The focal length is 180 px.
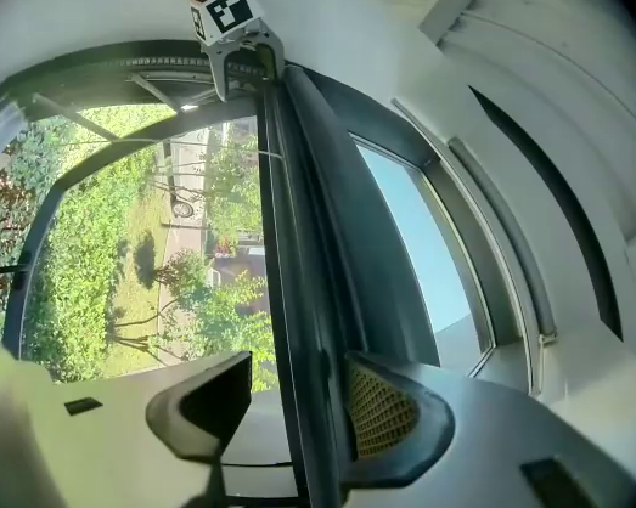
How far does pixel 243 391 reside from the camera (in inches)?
2.91

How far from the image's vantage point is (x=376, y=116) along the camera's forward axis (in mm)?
499

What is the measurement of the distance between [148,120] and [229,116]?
0.727 feet

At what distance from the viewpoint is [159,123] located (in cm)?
31.4

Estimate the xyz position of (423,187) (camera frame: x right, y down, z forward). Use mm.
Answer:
(457, -284, 730)

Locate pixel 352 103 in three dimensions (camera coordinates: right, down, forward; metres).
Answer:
(0.107, -0.430, 0.451)

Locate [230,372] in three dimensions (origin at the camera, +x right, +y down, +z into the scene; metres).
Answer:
(-0.036, 0.051, 0.064)

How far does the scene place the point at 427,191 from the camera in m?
0.73

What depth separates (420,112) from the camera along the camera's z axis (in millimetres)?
494

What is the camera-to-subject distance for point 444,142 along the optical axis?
61.2 centimetres

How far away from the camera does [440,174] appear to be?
27.93 inches

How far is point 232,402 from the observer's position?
66 millimetres

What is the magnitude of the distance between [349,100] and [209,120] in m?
0.38

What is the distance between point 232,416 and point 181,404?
38mm

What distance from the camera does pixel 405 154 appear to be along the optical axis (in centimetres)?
66.9
